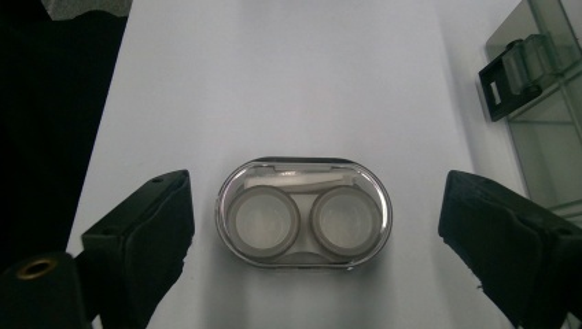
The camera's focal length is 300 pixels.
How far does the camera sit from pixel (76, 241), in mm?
108 millimetres
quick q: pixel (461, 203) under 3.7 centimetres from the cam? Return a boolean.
false
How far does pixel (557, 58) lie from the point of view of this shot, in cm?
11.3 centimetres
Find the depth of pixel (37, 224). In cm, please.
18.5 centimetres
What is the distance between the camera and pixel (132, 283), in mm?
61 millimetres
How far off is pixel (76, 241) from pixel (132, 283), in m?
0.066 metres
